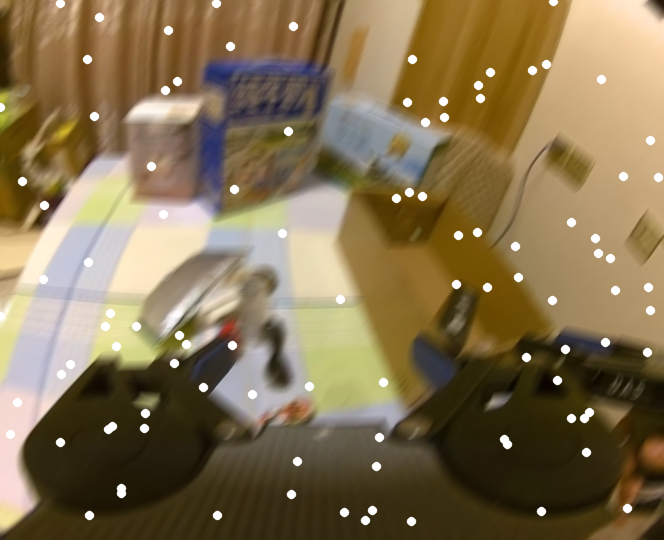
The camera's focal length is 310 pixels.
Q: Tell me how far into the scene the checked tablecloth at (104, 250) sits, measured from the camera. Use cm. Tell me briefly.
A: About 44.5 cm from the camera.
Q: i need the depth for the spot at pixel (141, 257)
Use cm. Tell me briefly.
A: 45.9 cm from the camera.
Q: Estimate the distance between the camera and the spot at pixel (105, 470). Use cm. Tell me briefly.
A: 3.8 cm from the camera.
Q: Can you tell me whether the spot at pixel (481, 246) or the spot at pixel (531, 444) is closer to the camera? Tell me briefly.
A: That's the spot at pixel (531, 444).
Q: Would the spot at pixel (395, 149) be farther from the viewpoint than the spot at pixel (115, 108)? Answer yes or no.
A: No.
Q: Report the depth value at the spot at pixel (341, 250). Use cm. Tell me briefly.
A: Estimated at 57.2 cm.
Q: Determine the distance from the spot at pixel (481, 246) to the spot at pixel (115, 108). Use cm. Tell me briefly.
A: Around 175.4 cm, point to point.
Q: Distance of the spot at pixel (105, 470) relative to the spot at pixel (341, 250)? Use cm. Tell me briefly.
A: Looks like 54.3 cm.
